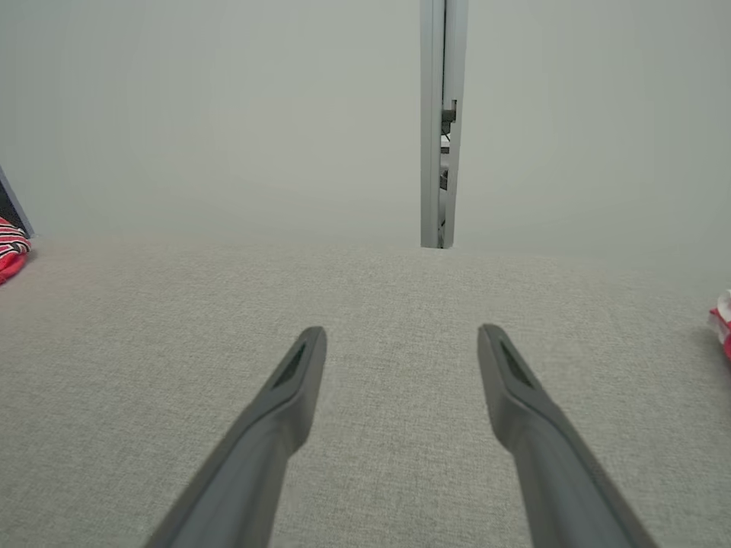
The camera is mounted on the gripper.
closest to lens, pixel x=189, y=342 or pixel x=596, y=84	pixel x=189, y=342
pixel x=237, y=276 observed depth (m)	0.394
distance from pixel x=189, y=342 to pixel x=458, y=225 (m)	0.567
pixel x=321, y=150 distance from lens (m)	0.728
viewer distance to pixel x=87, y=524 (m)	0.178
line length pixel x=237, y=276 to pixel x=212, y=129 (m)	0.496
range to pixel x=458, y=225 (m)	0.738
